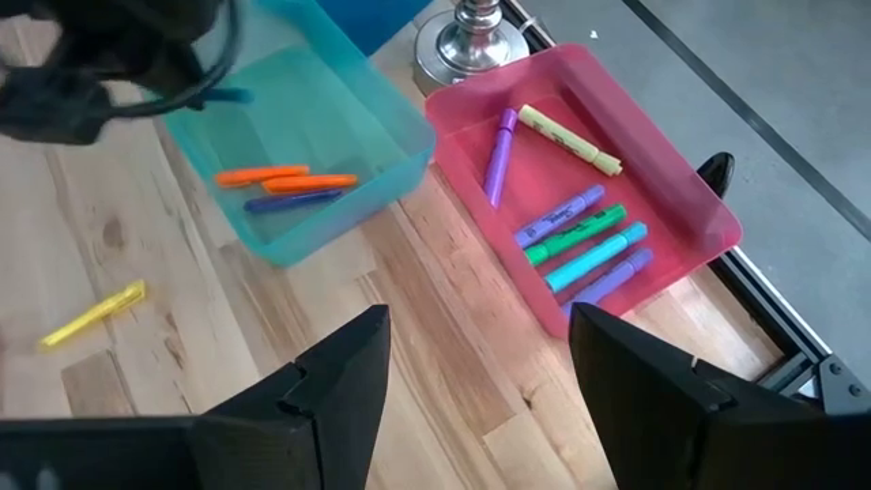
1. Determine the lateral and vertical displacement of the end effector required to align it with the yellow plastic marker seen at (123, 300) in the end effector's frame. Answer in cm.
Left 28.0 cm, then down 11.6 cm
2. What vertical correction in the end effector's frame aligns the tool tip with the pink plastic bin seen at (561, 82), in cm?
Up 5.4 cm
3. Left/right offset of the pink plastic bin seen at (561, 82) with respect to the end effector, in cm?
Right 11.7 cm
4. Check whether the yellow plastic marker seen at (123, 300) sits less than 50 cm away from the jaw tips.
Yes
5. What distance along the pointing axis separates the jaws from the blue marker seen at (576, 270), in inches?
10.5 in
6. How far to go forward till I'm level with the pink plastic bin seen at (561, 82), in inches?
16.3 in
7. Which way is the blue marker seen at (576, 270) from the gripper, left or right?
Right
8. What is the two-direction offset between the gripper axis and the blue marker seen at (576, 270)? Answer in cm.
Right 10.8 cm, then down 10.4 cm
